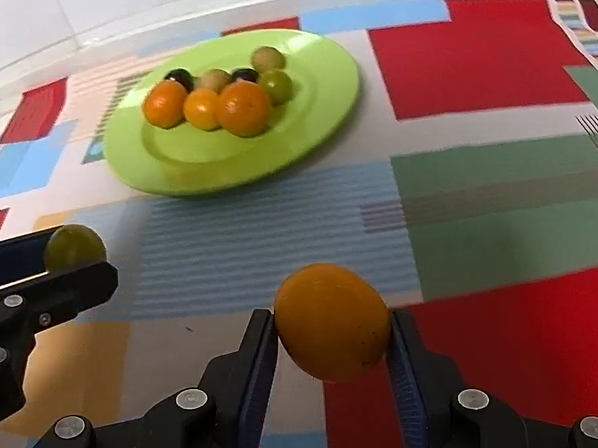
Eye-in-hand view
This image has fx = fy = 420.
If the aim is to nudge the orange fruit near [333, 328] so it ends up further from the green fruit near [74, 245], should the gripper contact the orange fruit near [333, 328] on its left or right side from the camera's perspective? -> Left.
Poking the green plate near [180, 160] so it moves toward the image's vertical centre line: right or left side? -> Left.
Looking from the camera, where would a wedge on the green fruit near [74, 245] stop it from drifting sideways into the orange fruit near [333, 328], left or right? -> Right.
Which of the orange fruit near [333, 328] or the green fruit near [74, 245] has the larger y coordinate if y increases upward in the image? -> The green fruit.
Which side of the frame, left or right, is free of the green plate near [180, 160]? -> Right.
